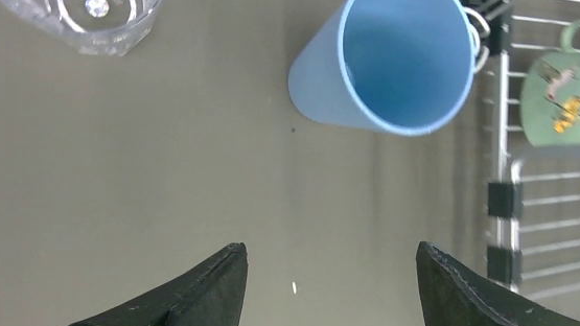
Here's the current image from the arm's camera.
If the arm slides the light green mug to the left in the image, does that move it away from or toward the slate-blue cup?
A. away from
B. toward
B. toward
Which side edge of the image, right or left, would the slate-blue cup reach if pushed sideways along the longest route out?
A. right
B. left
B. left
